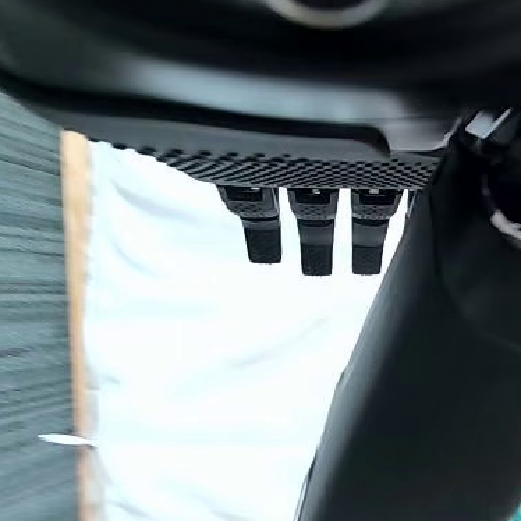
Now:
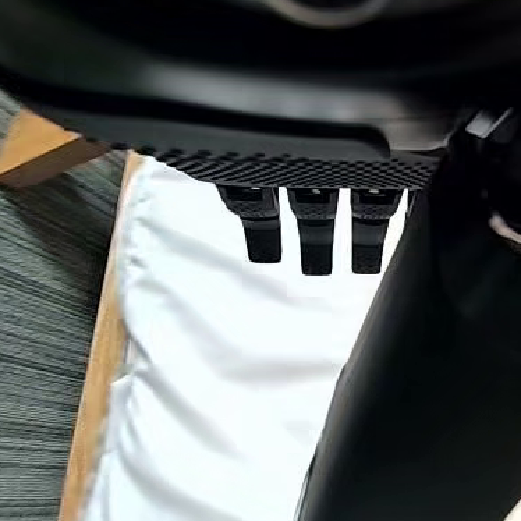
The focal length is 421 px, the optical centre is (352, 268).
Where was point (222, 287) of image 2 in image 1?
hidden
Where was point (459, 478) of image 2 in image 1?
on the gripper
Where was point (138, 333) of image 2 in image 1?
hidden
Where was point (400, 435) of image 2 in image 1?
on the gripper
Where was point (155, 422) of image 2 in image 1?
hidden
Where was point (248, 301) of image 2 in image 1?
hidden
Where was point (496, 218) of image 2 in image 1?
on the gripper
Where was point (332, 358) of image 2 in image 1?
hidden
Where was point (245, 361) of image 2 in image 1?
hidden
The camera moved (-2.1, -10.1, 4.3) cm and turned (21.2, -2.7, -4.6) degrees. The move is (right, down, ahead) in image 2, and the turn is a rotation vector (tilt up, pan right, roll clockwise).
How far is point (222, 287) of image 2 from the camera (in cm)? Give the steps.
Same point in image 1: hidden, so can't triangulate
Estimated depth ≈ 35.0 cm
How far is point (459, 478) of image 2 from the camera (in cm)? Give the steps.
Same point in image 1: it moves with the camera, so can't triangulate
Estimated depth ≈ 6.1 cm
